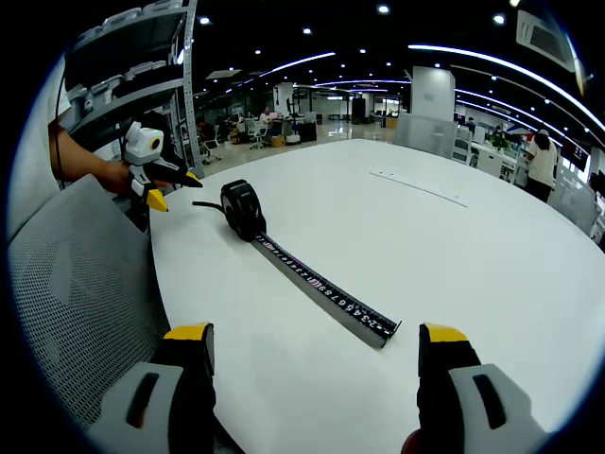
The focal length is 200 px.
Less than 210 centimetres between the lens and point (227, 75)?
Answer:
no
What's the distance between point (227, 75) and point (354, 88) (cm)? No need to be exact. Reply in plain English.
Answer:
In the real scene, point (227, 75) and point (354, 88) are separated by 420 centimetres, point to point.
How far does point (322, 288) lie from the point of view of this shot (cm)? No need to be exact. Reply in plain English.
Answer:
Point (322, 288) sits 21 centimetres from the camera.
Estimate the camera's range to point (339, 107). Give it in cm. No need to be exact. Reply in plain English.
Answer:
In this image, the depth of point (339, 107) is roughly 558 centimetres.
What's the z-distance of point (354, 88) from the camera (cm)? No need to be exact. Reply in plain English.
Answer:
Point (354, 88) appears at a camera distance of 545 centimetres.
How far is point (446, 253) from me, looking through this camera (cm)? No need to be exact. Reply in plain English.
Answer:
Seen from the camera, point (446, 253) lies at a depth of 27 centimetres.
